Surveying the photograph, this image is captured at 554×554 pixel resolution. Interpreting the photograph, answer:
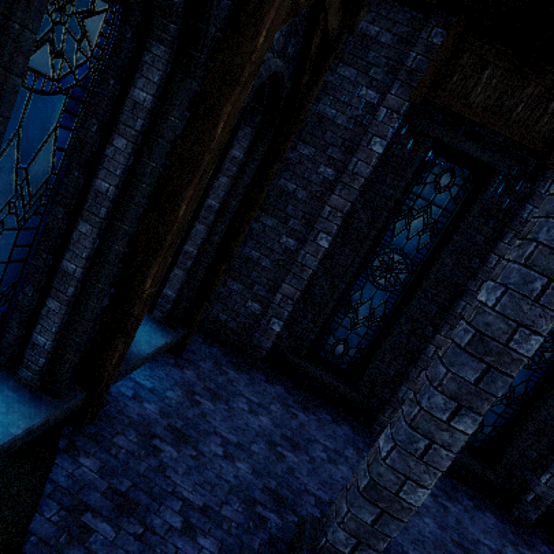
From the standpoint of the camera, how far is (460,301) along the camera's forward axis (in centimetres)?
832

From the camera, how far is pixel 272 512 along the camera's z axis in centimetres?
524

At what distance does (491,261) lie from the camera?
322 inches

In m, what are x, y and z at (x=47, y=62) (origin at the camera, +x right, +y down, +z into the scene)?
(-1.58, -1.46, 2.94)

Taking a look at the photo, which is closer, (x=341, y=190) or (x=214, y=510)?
(x=214, y=510)

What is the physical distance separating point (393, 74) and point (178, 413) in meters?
6.84

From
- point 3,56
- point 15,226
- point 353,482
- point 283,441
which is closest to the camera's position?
point 3,56

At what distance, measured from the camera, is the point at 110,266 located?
3.85 metres

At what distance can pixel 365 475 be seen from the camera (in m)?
4.11

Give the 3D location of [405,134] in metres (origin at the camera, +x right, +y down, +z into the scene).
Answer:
(2.32, -2.59, 8.43)

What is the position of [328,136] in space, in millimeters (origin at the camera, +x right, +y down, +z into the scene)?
(932, -2614, 8446)

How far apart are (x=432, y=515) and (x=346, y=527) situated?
155 inches

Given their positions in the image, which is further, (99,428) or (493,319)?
(99,428)

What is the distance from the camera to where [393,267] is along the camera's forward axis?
8.95 meters

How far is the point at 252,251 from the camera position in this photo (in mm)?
8919

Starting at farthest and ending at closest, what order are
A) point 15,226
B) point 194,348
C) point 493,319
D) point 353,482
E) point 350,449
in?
point 194,348, point 350,449, point 353,482, point 493,319, point 15,226

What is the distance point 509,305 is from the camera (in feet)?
12.0

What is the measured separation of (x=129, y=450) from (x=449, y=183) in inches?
285

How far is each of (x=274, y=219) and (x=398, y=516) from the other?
5939mm

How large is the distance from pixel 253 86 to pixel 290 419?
17.8 feet

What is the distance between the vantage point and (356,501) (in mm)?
4077

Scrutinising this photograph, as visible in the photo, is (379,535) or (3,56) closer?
(3,56)

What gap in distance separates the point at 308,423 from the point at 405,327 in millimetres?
2699
